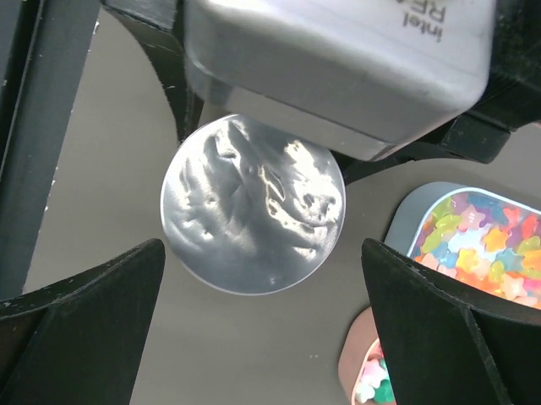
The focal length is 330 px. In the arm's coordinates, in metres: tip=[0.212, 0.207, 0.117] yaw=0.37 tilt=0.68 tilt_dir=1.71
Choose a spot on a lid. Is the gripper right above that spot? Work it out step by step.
Lid: pixel (252, 207)
Going straight down, the gripper lands at: (262, 250)
Error right in the picture ≈ -0.005 m
Error up in the picture ≈ 0.021 m
Picture right, in the arm's axes = (cos(yaw), sin(yaw)) = (cos(0.37), sin(0.37)) = (0.932, 0.362)
Picture up, in the arm's axes = (-sin(yaw), cos(yaw)) = (-0.362, 0.932)
Move = error right × picture right + error up × picture up = -0.005 × (0.932, 0.362) + 0.021 × (-0.362, 0.932) = (-0.012, 0.018) m
Goal = tip + move = (0.212, 0.207) + (-0.012, 0.018) = (0.200, 0.225) m
Length of the move = √((-0.012)² + 0.018²) = 0.022 m
Lined up (within 0.02 m)? 0.022 ≥ 0.02, so no
